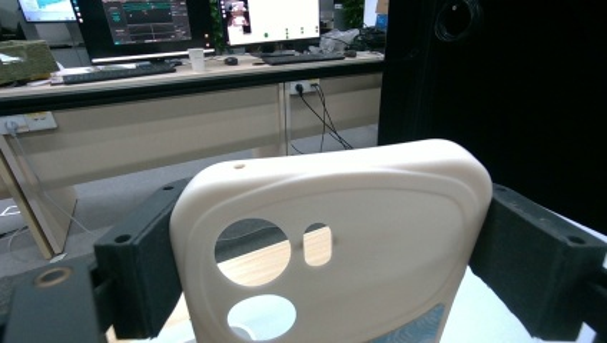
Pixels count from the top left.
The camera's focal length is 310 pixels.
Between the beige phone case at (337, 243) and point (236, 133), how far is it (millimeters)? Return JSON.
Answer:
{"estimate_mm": 1645}
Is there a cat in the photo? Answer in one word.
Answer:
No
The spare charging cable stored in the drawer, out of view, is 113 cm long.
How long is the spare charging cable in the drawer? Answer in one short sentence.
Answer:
The spare charging cable is 113 cm long.
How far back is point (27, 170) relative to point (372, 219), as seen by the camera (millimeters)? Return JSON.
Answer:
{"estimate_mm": 1258}
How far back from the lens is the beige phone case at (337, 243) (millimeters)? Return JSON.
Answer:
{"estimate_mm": 80}
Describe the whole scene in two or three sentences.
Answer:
A pale phone case with camera cutouts is held between two dark gripper fingers in the foreground. Behind it is a long desk with monitors, keyboards, a mouse and a cup on it. Cables hang below the desk near wall sockets.
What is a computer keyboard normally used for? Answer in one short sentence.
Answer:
It is used for typing text and commands into a computer.
